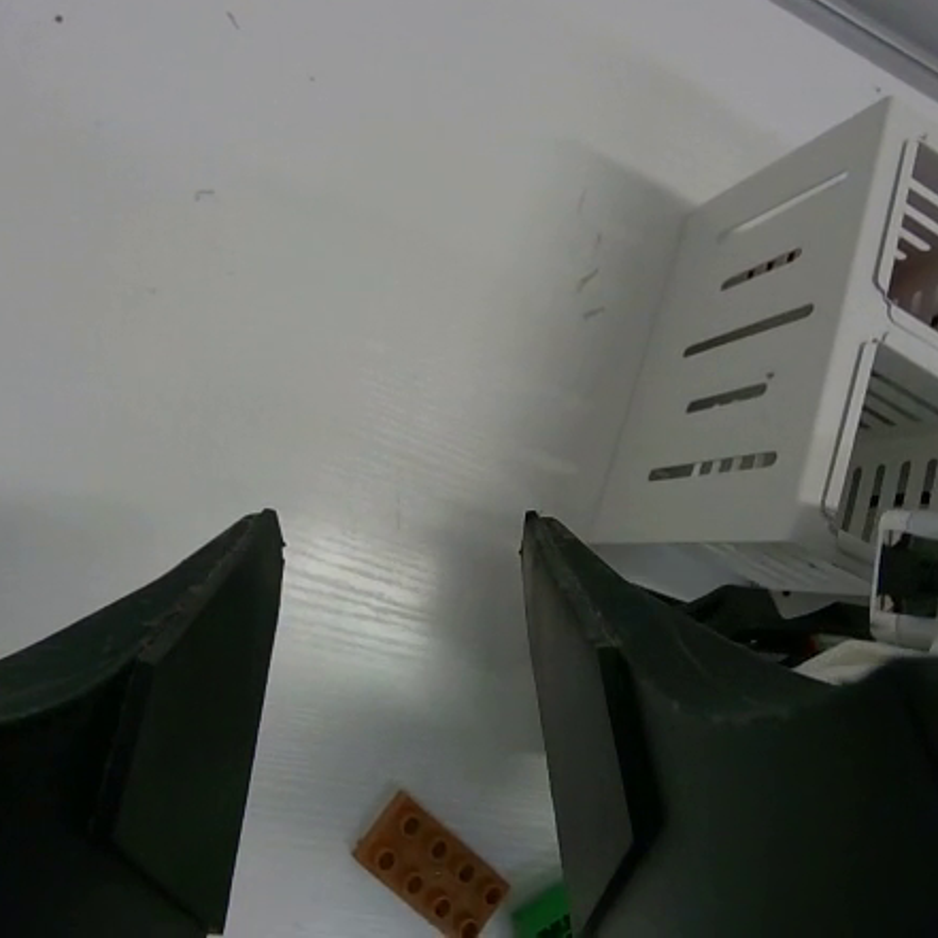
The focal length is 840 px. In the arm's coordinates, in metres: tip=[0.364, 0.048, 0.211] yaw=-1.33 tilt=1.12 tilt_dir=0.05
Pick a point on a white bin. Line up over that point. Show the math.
White bin: pixel (845, 358)
Spot straight below the gripper: (232, 574)
Error right in the picture ≈ 0.193 m
Error up in the picture ≈ 0.073 m
Picture right, in the arm's axes = (cos(yaw), sin(yaw)) = (cos(-1.33), sin(-1.33)) = (0.238, -0.971)
Picture up, in the arm's axes = (-sin(yaw), cos(yaw)) = (0.971, 0.238)
Move = error right * picture right + error up * picture up = 0.193 * (0.238, -0.971) + 0.073 * (0.971, 0.238) = (0.117, -0.170) m
Goal = tip + move = (0.364, 0.048) + (0.117, -0.170) = (0.481, -0.122) m
Length of the move = sqrt(0.117^2 + (-0.170)^2) = 0.206 m
Lined up before the move (within 0.02 m)? 0.206 >= 0.02, so no
